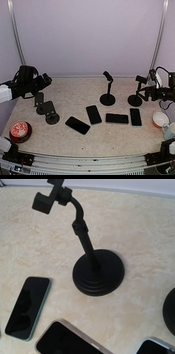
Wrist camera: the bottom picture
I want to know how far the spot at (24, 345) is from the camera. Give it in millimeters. 357 millimeters
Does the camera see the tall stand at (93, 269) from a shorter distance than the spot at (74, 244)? Yes
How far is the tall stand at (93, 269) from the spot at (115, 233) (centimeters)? 12.9 centimeters
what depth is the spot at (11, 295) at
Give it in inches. 17.4 inches
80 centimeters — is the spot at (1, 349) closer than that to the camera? Yes
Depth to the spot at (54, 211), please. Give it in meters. 0.590 meters
